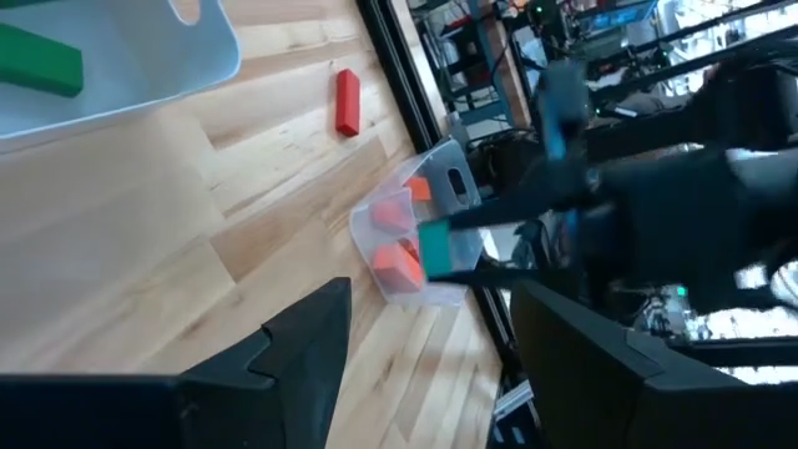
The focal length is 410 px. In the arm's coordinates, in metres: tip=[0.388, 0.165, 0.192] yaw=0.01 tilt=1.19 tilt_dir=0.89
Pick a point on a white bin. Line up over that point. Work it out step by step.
White bin: pixel (156, 57)
Where the gripper would land: (89, 357)
Offset right in the image ≈ -0.028 m (as if seen from straight overhead; perspective puts the point's pixel right of the landing spot)
Offset up in the image ≈ 0.174 m
Image right, in the arm's axes = (cos(yaw), sin(yaw)) = (cos(0.01), sin(0.01)) = (1.000, 0.010)
Image up, in the arm's axes = (-sin(yaw), cos(yaw)) = (-0.010, 1.000)
Move = offset right * image right + offset up * image up = -0.028 * (1.000, 0.010) + 0.174 * (-0.010, 1.000) = (-0.030, 0.174) m
Target = tip + move = (0.388, 0.165) + (-0.030, 0.174) = (0.358, 0.339) m
Length of the move = sqrt((-0.030)^2 + 0.174^2) = 0.177 m
Already lined up (within 0.02 m)? 0.177 >= 0.02, so no
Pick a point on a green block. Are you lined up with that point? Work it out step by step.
Green block: pixel (40, 62)
Where the gripper would land: (89, 357)
Offset right in the image ≈ -0.072 m
Offset up in the image ≈ 0.134 m
Image right, in the arm's axes = (cos(yaw), sin(yaw)) = (cos(0.01), sin(0.01)) = (1.000, 0.010)
Image up, in the arm's axes = (-sin(yaw), cos(yaw)) = (-0.010, 1.000)
Move = offset right * image right + offset up * image up = -0.072 * (1.000, 0.010) + 0.134 * (-0.010, 1.000) = (-0.073, 0.133) m
Target = tip + move = (0.388, 0.165) + (-0.073, 0.133) = (0.315, 0.298) m
Length of the move = sqrt((-0.073)^2 + 0.133^2) = 0.152 m
Lined up (within 0.02 m)? 0.152 >= 0.02, so no
